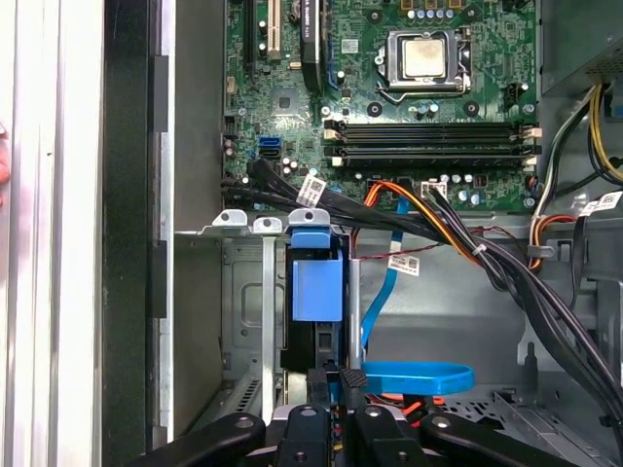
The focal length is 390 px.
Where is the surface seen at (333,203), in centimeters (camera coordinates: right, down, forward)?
(1.5, -2.2, 24.1)

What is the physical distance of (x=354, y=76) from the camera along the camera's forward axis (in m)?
0.31

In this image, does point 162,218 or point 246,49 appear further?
point 246,49

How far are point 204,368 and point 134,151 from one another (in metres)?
0.17

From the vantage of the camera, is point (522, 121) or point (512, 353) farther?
point (512, 353)

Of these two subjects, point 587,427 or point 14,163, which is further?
point 14,163

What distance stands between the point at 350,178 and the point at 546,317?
165 mm

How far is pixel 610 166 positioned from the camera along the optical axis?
26.4 centimetres

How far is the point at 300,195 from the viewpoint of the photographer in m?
0.24

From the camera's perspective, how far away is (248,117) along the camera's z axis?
31.3cm

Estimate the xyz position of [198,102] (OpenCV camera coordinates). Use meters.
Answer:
(-0.071, -0.087, 0.244)

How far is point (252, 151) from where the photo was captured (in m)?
0.31

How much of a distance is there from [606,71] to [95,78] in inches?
15.97

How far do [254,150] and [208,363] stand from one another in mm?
168

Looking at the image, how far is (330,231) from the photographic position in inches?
6.68

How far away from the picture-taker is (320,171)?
308 millimetres

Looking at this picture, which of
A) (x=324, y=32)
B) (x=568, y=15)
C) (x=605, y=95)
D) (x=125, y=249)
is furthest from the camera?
(x=605, y=95)

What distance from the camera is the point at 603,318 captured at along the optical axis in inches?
11.45

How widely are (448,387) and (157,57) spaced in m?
0.18

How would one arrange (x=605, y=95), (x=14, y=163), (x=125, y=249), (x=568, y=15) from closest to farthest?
(x=125, y=249) → (x=568, y=15) → (x=605, y=95) → (x=14, y=163)

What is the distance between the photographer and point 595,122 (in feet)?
0.90

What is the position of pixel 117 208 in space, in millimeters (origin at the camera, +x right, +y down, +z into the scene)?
(-77, -12, 154)

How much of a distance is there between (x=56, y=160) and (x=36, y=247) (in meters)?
0.08
